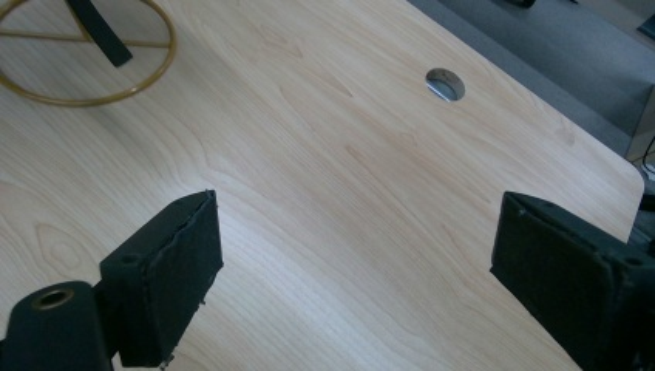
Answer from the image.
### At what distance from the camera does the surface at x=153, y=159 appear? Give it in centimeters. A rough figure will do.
28

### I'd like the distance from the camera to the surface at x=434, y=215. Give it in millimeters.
316

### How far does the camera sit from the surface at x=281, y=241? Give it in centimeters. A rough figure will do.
28

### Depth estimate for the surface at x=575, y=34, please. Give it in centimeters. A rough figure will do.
160

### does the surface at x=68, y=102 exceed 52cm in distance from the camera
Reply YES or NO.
NO

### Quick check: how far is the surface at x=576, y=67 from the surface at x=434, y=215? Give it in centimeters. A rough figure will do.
166

